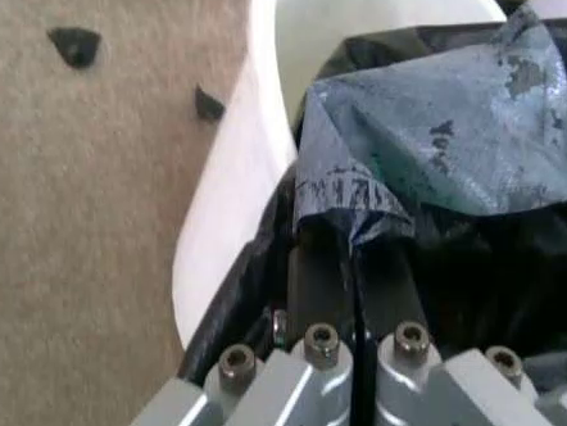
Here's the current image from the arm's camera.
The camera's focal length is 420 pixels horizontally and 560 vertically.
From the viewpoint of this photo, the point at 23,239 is 366 mm away.
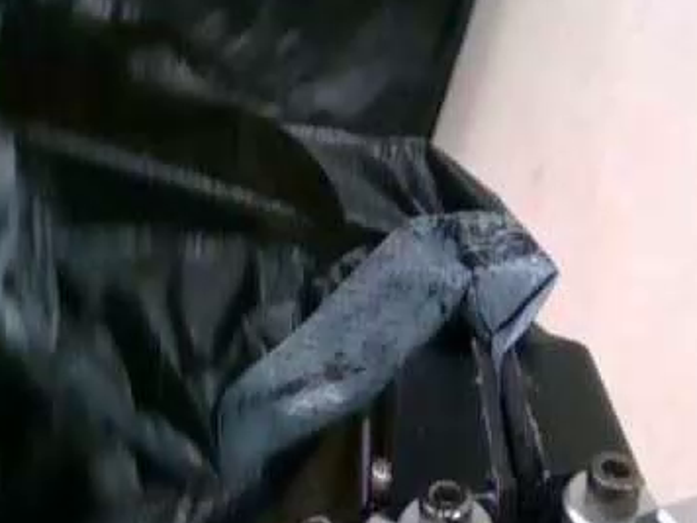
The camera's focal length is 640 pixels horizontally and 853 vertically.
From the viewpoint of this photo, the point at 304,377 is 133 mm away.
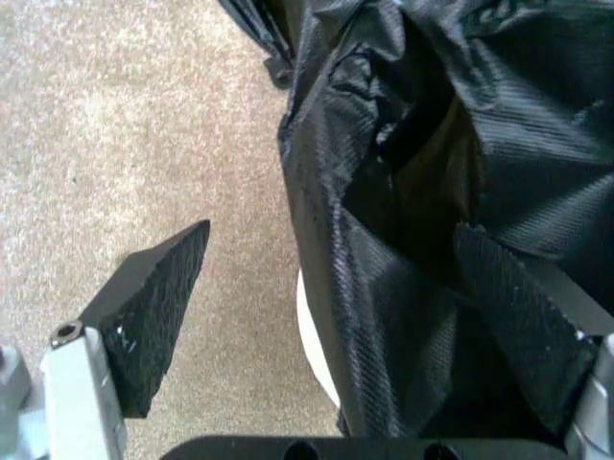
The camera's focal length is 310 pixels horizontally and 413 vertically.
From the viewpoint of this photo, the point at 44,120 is 354 mm away.
